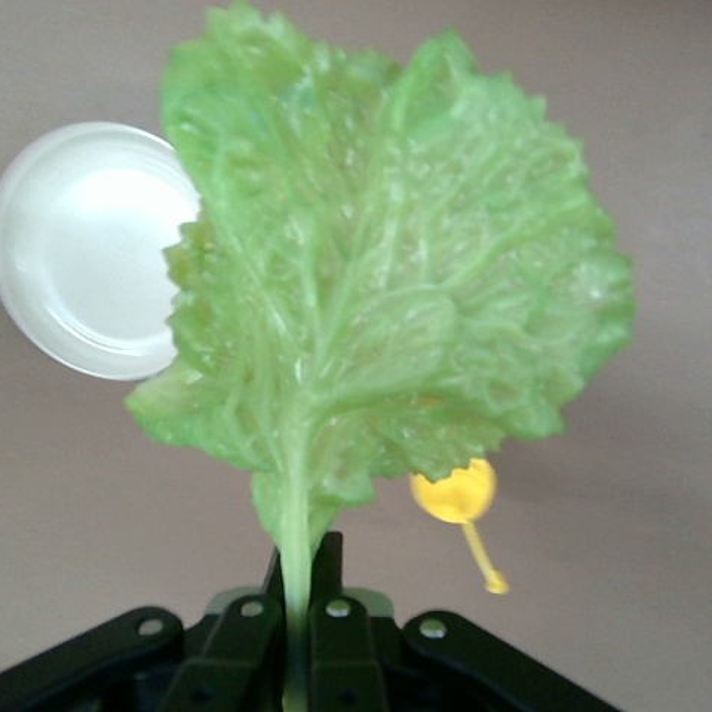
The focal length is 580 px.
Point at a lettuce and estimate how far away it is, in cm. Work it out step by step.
Location: (401, 275)
Edge pixels: (135, 416), (539, 99)
Size in pixels = √((539 - 135)² + (416 - 99)²) = 514 px
True size ≈ 10.7 cm
Distance = focal length · true size / size in pixels = 580 · 10.7 / 514 = 12.1 cm
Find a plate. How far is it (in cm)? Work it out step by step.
Location: (91, 200)
Edge pixels: (68, 366), (107, 123)
Size in pixels = √((107 - 68)² + (366 - 123)²) = 246 px
True size ≈ 19.4 cm
Distance = focal length · true size / size in pixels = 580 · 19.4 / 246 = 45.7 cm
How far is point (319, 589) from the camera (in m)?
0.129
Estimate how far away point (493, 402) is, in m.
0.126
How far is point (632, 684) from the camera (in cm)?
52.0
